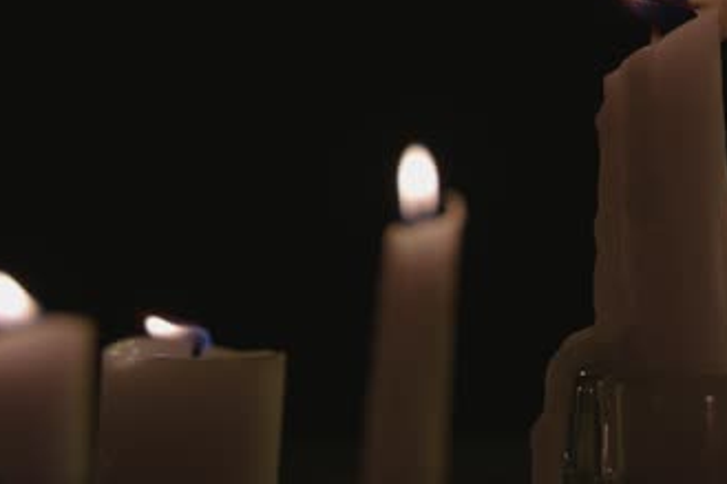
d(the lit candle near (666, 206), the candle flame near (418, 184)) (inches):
6
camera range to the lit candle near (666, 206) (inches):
9
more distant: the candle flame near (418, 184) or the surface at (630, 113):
candle flame near (418, 184)
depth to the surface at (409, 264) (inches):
14
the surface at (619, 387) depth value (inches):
9
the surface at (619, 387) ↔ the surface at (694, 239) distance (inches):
1
